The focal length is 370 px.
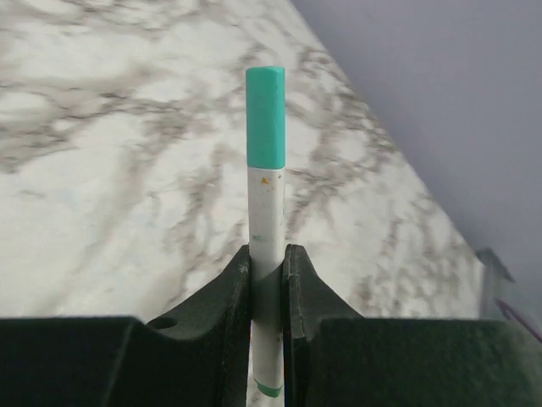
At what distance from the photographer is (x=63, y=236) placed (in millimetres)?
234

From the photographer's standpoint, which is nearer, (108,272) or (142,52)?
(108,272)

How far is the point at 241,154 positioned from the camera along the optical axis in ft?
1.226

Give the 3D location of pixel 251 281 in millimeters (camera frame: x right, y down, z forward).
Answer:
(-6, 25, 117)

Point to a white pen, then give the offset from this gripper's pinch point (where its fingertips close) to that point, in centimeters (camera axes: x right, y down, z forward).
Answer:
[265, 220], offset (-0.2, -1.5, -3.1)

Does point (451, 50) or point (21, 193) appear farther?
point (451, 50)

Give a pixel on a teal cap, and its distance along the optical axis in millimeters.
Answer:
(265, 119), 108 millimeters

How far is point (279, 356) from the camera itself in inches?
5.25

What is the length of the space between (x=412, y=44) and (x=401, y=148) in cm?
18.1

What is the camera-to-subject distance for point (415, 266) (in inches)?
19.60

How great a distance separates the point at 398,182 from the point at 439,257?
13.3 centimetres

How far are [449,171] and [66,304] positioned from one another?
636 mm

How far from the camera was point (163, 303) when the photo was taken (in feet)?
0.837

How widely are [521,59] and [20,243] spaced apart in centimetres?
65.0

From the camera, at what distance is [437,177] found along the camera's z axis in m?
0.671

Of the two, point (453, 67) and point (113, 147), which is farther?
point (453, 67)

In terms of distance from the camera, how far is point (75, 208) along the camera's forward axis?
0.808ft

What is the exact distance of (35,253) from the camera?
220 mm

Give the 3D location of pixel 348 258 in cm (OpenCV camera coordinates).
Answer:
(8.8, 6.2, 41.0)
